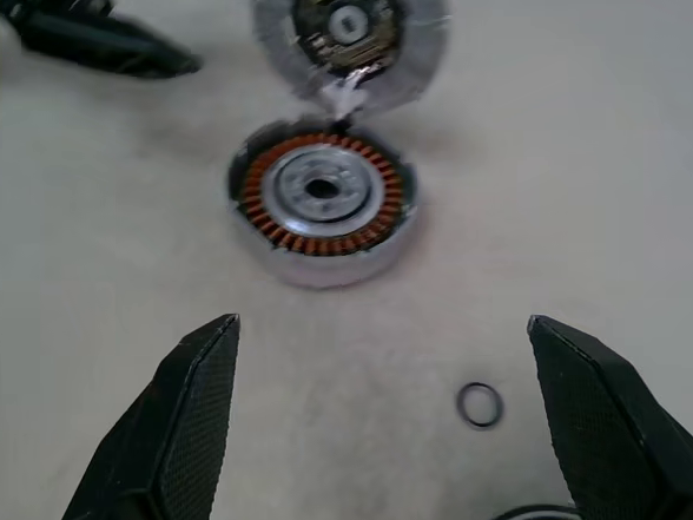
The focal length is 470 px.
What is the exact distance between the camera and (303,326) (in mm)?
204

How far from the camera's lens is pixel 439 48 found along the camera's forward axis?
0.218m

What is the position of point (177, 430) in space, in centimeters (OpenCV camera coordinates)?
(-2.5, 2.5, 6.8)

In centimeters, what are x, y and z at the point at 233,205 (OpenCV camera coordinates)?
(-5.3, -2.6, 22.1)

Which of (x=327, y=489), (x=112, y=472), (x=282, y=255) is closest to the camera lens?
(x=112, y=472)

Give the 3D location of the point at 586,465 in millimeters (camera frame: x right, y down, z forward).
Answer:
(42, 36, 81)

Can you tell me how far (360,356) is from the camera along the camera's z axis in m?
0.199

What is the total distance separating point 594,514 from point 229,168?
203 mm

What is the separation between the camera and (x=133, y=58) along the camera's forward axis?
0.699ft

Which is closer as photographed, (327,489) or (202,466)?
(202,466)

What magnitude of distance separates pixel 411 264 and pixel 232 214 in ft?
0.297

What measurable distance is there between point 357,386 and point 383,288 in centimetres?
4.9

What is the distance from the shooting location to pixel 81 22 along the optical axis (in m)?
0.210

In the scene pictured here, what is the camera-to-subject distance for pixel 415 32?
212mm

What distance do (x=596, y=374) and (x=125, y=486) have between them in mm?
74

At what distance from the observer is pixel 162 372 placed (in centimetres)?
7.7

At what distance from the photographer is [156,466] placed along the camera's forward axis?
0.206 ft

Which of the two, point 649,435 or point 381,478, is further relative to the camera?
point 381,478

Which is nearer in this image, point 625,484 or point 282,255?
point 625,484

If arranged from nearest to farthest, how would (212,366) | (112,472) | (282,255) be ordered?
(112,472) → (212,366) → (282,255)

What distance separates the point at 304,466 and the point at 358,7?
0.642 feet

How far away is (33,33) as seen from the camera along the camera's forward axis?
211mm

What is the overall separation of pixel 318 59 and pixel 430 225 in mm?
100
